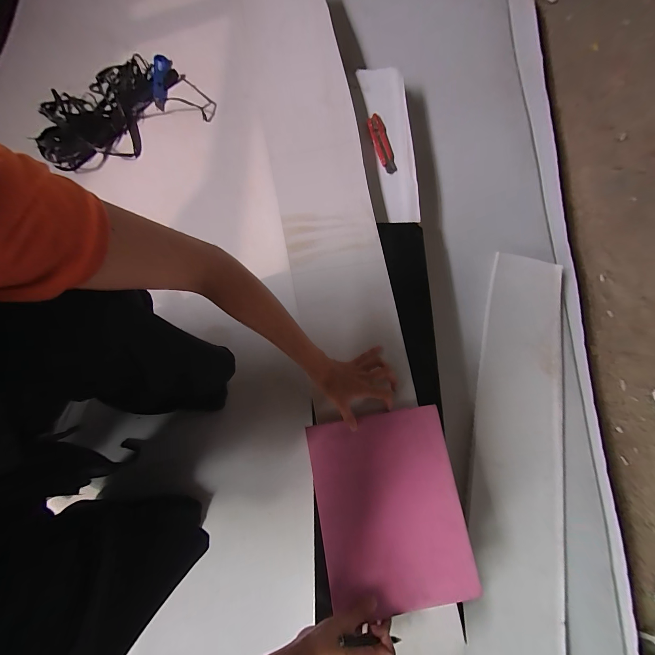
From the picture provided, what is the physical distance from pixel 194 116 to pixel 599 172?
1071mm

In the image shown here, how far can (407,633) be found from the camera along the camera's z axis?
1.308 feet

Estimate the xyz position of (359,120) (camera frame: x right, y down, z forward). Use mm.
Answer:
(71, -457, 616)

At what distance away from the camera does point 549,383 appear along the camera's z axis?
0.547 metres

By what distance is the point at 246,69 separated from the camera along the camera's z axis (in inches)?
26.86

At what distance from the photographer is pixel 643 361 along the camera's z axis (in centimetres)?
65.9

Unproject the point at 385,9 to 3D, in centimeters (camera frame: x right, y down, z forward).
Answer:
(15.6, -86.0, 75.6)

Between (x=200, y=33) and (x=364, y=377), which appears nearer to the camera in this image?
(x=364, y=377)

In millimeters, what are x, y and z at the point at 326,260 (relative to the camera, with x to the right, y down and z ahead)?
(-3, -128, 536)

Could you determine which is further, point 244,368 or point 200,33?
point 200,33

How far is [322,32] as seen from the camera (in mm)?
624

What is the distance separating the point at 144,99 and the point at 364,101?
0.519 meters

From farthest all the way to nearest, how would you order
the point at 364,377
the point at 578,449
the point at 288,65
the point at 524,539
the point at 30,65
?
the point at 30,65, the point at 288,65, the point at 578,449, the point at 524,539, the point at 364,377

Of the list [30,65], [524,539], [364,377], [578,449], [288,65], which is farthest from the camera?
[30,65]

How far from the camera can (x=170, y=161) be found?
0.653m

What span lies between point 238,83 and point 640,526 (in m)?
1.338

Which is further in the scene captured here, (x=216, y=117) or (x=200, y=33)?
(x=200, y=33)

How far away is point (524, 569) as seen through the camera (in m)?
0.466

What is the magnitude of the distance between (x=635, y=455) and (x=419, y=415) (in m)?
0.559

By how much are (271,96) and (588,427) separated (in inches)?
39.11

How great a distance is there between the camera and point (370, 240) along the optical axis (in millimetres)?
541

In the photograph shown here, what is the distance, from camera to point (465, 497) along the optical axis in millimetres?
505

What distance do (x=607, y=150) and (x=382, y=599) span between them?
1.191 m
